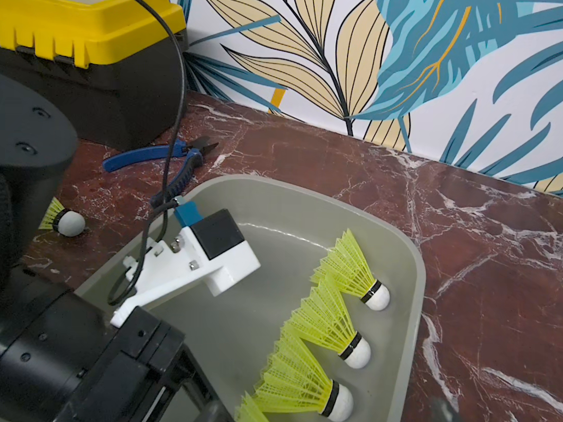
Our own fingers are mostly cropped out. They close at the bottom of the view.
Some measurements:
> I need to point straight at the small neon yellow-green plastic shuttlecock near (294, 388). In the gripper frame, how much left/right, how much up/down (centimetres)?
Move 2.6 cm left and 14.0 cm down.
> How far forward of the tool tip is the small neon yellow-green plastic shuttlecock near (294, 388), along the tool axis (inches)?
Something like 4.9 in.
